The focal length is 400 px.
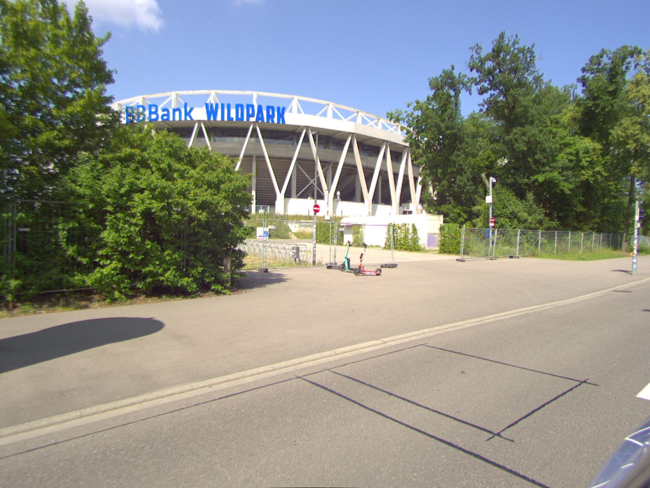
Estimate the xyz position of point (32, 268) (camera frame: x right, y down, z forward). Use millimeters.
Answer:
(-6363, 510, 8594)

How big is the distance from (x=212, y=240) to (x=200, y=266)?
3.23ft

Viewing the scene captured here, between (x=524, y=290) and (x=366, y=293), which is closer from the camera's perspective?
(x=366, y=293)

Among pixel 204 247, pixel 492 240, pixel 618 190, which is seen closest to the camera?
pixel 204 247

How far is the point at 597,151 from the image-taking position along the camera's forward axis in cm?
4013

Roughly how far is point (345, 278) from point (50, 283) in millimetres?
8838

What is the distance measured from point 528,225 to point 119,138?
31.6m

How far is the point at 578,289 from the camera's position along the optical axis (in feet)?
43.8

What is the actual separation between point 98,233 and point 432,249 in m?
31.3

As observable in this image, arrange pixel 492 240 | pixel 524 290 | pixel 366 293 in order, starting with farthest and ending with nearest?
pixel 492 240 > pixel 524 290 > pixel 366 293

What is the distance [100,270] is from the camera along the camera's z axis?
827 cm

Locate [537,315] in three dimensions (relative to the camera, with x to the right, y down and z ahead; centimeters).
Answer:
(442, 144, 855)

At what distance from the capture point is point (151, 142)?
10.3 m

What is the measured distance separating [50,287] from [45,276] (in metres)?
0.42

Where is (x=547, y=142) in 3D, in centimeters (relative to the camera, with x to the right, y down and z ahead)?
(1875, -827, 3455)

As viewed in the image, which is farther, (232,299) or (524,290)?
(524,290)

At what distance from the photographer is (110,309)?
790 centimetres

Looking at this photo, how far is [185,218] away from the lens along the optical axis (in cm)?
916

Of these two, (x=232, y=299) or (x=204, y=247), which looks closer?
(x=232, y=299)

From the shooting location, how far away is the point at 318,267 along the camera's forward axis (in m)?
18.0

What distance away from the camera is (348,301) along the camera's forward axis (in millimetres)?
9364

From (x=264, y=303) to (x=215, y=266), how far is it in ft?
7.74

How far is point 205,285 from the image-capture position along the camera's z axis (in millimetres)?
10339
